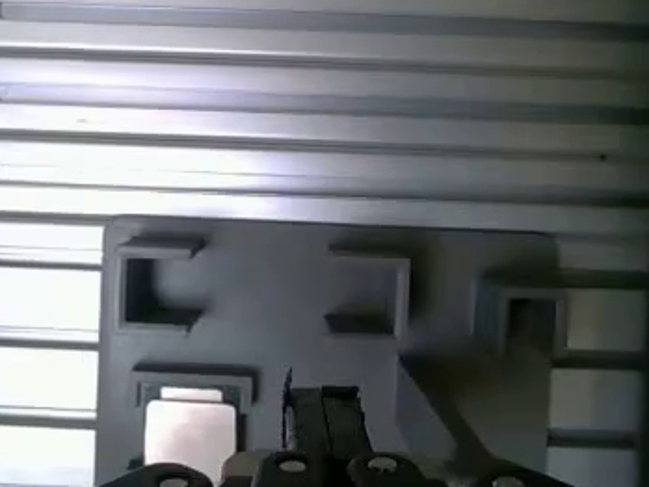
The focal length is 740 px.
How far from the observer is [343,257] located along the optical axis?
32.3 centimetres

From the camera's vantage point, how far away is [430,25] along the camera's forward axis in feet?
1.146

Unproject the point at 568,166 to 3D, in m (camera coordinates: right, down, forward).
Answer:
(0.116, -0.038, 0.361)

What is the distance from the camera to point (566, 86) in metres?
0.356

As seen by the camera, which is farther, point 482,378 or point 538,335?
point 482,378

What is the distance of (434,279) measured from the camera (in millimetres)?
358

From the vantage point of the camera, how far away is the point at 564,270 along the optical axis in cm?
36.6

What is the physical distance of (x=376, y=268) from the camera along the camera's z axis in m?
0.354

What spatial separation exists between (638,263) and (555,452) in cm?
10.1

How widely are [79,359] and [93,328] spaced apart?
0.058ft

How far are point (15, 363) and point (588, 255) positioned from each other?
0.932ft

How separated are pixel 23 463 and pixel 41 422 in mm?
23

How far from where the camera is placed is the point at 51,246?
349 millimetres

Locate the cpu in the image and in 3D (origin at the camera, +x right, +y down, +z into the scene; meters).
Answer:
(185, 432), at (-0.065, 0.087, 0.341)

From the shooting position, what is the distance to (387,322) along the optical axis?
0.335 meters

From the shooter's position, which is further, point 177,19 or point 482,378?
point 482,378

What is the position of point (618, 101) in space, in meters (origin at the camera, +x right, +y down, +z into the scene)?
(0.140, -0.068, 0.359)
